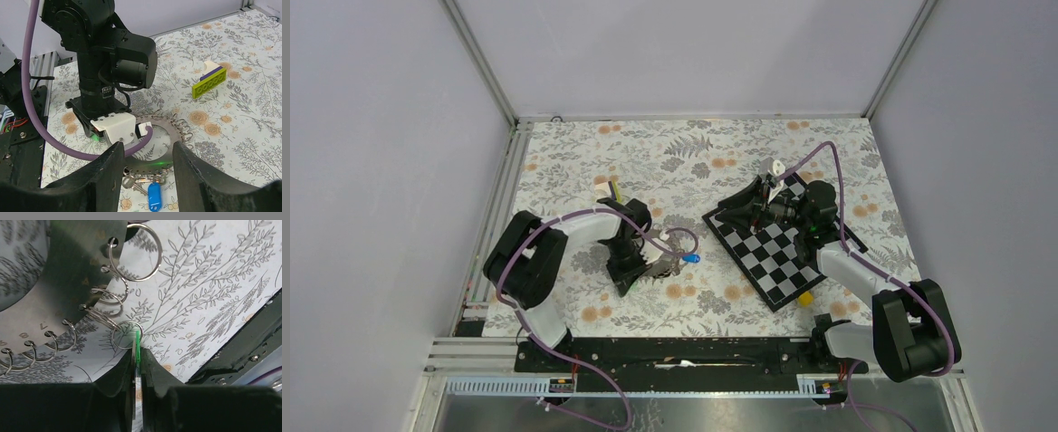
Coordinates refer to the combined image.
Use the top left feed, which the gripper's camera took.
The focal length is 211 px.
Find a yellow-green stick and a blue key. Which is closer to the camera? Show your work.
Yellow-green stick: at (209, 82), depth ≈ 47.2 cm
Blue key: at (154, 194), depth ≈ 33.6 cm
Comparison: 33.6 < 47.2
Closer: blue key
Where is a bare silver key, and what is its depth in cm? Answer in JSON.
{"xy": [133, 183], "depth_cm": 36.9}
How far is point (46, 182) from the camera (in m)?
0.401
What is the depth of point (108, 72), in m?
0.306
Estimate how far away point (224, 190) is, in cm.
6.5
